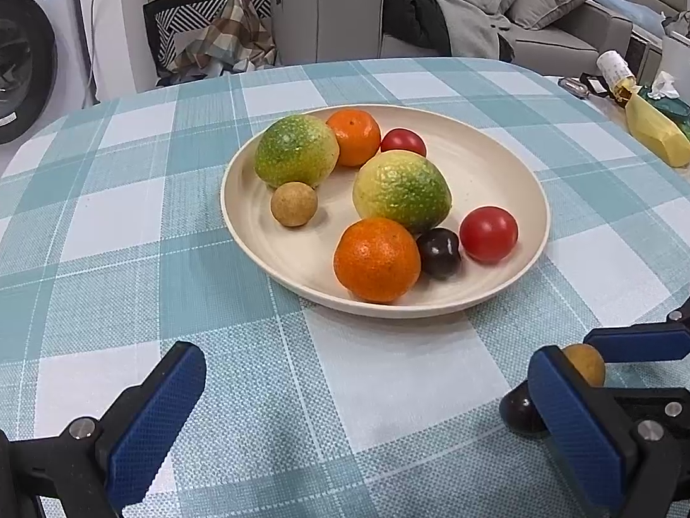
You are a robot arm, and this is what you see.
### Is the small brown round fruit at 294,200 less wide than 1cm? Answer in JSON.
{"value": false}

### The fruit-filled plate at 480,168 stays put; if you carried the yellow bag at 652,129 there, would you move it right or left across the image? Answer in JSON.
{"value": "left"}

### Which direction, right or left, gets the fruit-filled plate at 480,168 over to the small brown round fruit at 294,200? Answer in JSON.
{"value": "left"}

### If the gripper picked up the small brown round fruit at 294,200, would it bring it closer to the camera or farther from the camera to place it at the yellow bag at 652,129? Answer in JSON.
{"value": "farther"}

### hey, quick one: if someone slid the yellow bag at 652,129 over to the fruit-filled plate at 480,168, would it be getting closer to the camera or farther from it? Answer in JSON.
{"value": "closer"}

